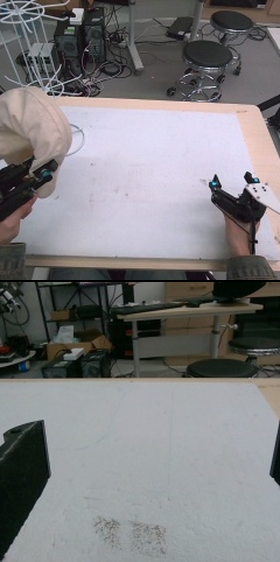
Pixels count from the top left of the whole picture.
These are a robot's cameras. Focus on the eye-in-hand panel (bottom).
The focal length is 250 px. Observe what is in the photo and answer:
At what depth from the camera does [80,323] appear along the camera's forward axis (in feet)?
10.07

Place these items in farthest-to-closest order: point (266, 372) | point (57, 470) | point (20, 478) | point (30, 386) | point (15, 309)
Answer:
point (15, 309), point (266, 372), point (30, 386), point (57, 470), point (20, 478)

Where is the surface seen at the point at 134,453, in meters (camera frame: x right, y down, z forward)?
(-0.005, 0.031, 0.251)

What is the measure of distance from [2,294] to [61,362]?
168.9cm

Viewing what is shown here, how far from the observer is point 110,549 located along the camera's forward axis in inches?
6.33

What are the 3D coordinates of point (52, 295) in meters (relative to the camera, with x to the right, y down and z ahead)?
(-1.112, -1.616, 3.187)

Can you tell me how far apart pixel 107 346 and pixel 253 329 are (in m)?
1.53

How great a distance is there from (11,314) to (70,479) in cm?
347.5

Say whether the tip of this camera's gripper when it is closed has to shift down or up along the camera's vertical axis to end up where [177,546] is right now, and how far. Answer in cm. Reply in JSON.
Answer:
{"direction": "down", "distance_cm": 7.2}

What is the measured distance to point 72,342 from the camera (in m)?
2.65

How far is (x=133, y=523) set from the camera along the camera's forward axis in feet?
0.58

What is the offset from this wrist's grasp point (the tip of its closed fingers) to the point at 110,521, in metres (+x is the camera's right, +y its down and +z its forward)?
(-0.027, 0.064, 0.067)

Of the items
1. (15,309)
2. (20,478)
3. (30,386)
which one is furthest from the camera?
(15,309)

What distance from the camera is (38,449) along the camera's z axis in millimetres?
91

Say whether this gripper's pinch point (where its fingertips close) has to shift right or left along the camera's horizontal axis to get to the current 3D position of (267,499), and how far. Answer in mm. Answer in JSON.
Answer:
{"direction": "right", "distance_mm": 90}

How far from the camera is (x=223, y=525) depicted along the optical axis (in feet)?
0.57

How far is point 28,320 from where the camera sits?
3.13m

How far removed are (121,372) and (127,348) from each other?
435 mm

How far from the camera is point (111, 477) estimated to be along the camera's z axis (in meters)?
0.22

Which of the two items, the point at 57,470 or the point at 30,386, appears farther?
the point at 30,386

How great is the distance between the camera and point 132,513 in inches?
7.30

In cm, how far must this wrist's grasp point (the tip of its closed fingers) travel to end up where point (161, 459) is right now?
13.1

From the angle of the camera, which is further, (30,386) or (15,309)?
(15,309)

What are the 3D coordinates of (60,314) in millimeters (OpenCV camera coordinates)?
(-939, -1265, 2933)

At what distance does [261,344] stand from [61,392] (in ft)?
4.91

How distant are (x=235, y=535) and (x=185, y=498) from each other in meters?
0.04
